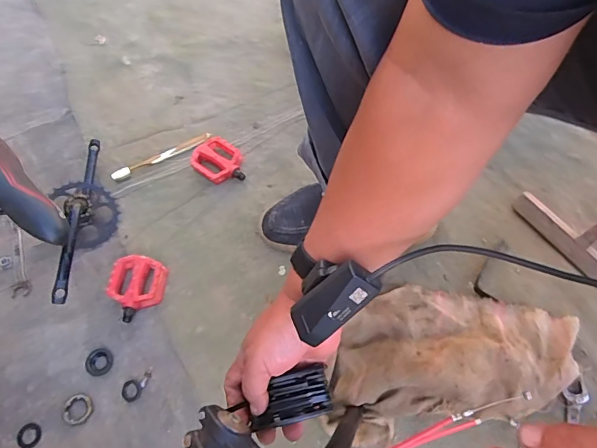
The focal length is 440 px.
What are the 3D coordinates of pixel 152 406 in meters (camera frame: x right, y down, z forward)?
(-0.191, 0.239, 0.574)

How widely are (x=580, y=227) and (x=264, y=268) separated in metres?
0.466

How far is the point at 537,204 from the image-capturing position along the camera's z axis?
0.658 m

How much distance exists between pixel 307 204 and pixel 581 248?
399 millimetres

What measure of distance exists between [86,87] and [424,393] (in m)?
0.798

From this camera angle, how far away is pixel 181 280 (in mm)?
659

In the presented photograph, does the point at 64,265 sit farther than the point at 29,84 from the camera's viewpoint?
No

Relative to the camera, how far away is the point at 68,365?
0.602m

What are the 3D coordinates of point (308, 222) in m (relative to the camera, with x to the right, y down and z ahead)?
(0.014, -0.002, 0.650)

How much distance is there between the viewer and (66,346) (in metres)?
0.614

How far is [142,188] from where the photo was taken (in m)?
0.732

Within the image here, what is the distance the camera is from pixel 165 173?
2.456 feet

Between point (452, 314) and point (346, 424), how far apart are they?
0.778 ft

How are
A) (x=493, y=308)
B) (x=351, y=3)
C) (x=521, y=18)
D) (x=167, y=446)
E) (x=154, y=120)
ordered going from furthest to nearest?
(x=154, y=120), (x=493, y=308), (x=167, y=446), (x=351, y=3), (x=521, y=18)

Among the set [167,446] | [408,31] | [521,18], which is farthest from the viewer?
[167,446]

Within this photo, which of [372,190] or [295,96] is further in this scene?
[295,96]

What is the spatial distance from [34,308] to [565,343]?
74.7 cm

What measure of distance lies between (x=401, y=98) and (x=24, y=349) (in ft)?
2.021

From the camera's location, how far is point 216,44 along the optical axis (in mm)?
904

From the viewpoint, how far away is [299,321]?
13.23 inches

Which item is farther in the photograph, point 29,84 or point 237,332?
point 29,84

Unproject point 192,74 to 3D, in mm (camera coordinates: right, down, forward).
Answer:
(-208, -294, 860)

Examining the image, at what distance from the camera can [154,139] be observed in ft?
2.574
